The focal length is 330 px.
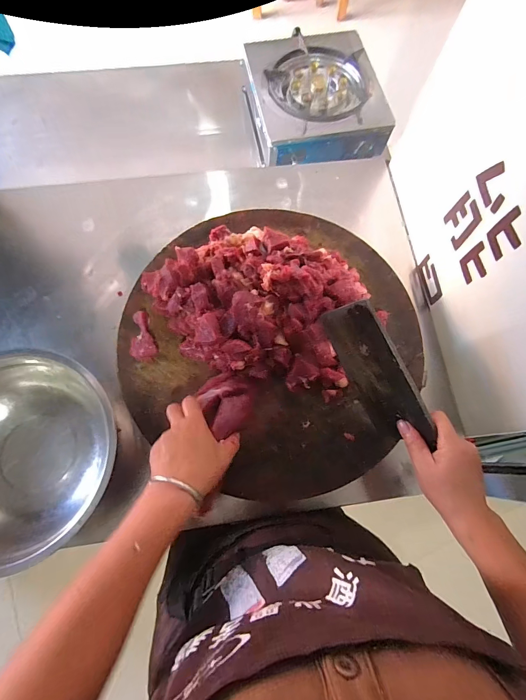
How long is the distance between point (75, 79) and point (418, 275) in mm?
1031

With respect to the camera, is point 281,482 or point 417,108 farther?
point 417,108

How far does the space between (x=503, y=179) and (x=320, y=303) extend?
25.4 cm

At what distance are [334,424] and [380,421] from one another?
0.203 ft

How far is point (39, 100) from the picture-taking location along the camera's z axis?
34.93 inches

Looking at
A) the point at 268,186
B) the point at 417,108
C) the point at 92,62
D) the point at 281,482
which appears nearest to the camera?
the point at 281,482

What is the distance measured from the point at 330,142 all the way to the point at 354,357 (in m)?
0.607

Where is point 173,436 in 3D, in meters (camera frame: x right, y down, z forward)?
(-0.099, 0.097, 0.371)

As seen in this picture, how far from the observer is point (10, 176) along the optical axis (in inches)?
32.09

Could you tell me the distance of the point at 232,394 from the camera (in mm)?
439

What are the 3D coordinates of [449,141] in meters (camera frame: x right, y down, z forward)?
(0.264, -0.296, 0.472)

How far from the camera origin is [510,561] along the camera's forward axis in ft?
1.026

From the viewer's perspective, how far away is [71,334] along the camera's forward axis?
1.738 ft

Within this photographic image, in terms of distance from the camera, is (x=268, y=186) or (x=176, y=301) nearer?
(x=176, y=301)

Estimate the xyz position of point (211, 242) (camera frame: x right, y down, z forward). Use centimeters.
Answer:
(-7.9, -16.5, 50.9)

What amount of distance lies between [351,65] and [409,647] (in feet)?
3.347

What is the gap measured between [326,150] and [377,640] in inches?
34.46

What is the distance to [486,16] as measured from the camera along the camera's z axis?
0.382m

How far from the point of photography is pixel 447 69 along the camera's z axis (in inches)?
17.83

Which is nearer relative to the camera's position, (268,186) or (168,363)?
(168,363)

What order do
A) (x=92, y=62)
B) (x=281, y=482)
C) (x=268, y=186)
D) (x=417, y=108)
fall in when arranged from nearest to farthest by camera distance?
(x=281, y=482) < (x=417, y=108) < (x=268, y=186) < (x=92, y=62)

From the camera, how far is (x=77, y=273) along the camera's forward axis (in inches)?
22.30

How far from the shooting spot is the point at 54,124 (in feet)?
2.917
